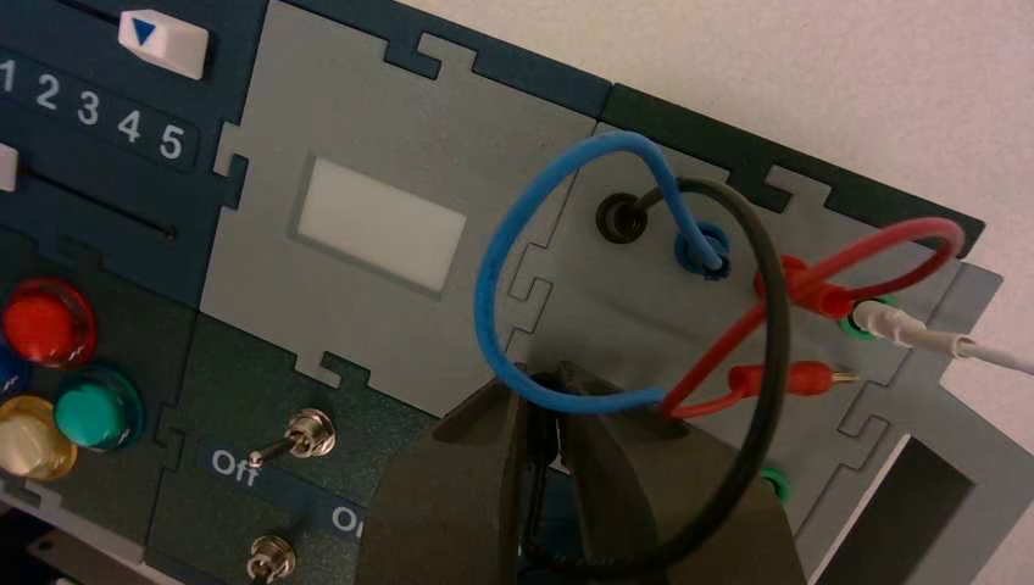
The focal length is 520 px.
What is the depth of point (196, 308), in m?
0.167
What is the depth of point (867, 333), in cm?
13.4
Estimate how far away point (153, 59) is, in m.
0.141
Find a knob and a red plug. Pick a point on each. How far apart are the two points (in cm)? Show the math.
Knob: at (48, 313), depth ≈ 16.9 cm
Red plug: at (827, 301), depth ≈ 11.1 cm
Gap across the image ≈ 22.0 cm
Depth gap = 16.9 - 11.1 = 5.8 cm
Straight-line distance = sqrt(gap across the image^2 + depth gap^2) = sqrt(22.0^2 + 5.8^2) = 22.8 cm
